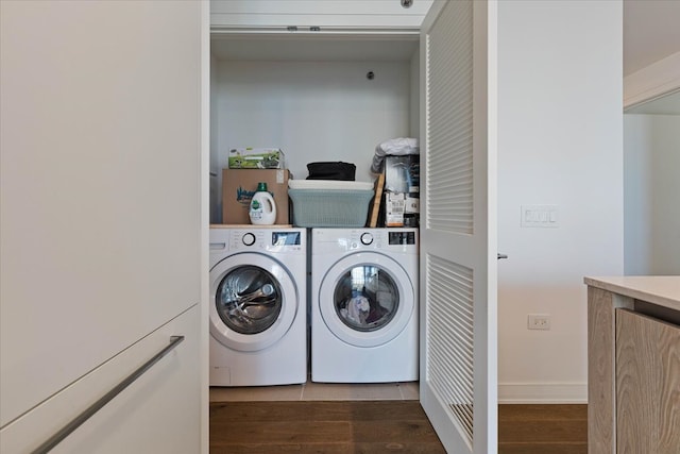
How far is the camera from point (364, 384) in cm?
204

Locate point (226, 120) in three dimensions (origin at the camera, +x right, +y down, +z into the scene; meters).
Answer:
(-0.88, -0.82, 2.69)

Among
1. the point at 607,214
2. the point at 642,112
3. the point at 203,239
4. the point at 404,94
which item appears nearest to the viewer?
the point at 203,239

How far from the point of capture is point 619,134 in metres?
1.80

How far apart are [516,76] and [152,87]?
5.81ft

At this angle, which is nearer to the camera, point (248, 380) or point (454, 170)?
point (454, 170)

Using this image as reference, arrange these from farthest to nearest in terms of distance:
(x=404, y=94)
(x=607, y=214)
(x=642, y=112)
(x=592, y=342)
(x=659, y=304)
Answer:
1. (x=642, y=112)
2. (x=404, y=94)
3. (x=607, y=214)
4. (x=592, y=342)
5. (x=659, y=304)

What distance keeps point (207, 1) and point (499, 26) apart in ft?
4.88

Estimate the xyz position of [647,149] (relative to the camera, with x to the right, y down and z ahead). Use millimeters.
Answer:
(3391, -855, 3826)

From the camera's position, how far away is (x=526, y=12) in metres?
1.82

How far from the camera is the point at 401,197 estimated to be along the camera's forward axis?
205cm

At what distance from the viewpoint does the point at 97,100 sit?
60 centimetres

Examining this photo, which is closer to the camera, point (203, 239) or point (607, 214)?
point (203, 239)

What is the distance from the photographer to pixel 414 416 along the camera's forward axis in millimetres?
1735

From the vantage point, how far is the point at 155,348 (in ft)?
2.65

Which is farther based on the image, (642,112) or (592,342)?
(642,112)

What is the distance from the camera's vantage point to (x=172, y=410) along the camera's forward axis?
91 cm

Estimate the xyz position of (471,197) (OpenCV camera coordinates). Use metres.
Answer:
(0.47, -0.11, 1.25)

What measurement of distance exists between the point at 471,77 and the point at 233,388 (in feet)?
6.50

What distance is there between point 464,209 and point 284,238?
1.01 metres

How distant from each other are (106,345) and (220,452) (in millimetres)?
1125

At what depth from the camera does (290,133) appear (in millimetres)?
2695

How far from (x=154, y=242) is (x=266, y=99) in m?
2.14
